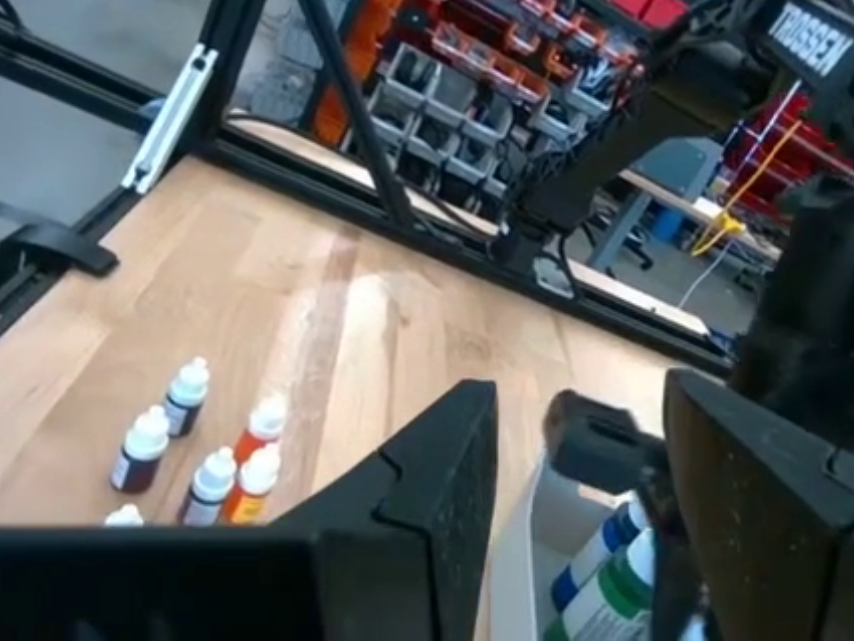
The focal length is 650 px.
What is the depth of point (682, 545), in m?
0.255
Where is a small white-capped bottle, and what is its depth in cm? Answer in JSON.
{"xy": [187, 388], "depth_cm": 34.6}
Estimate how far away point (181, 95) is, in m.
0.567
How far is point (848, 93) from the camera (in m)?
0.245
